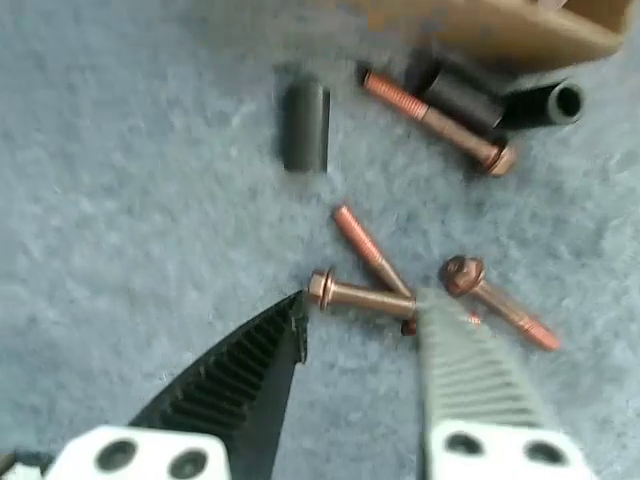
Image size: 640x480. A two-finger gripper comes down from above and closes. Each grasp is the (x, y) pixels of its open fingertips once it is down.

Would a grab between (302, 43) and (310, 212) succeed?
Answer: Yes

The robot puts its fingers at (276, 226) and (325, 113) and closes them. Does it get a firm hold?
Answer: No

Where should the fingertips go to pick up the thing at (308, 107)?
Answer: [[260, 129], [350, 132]]

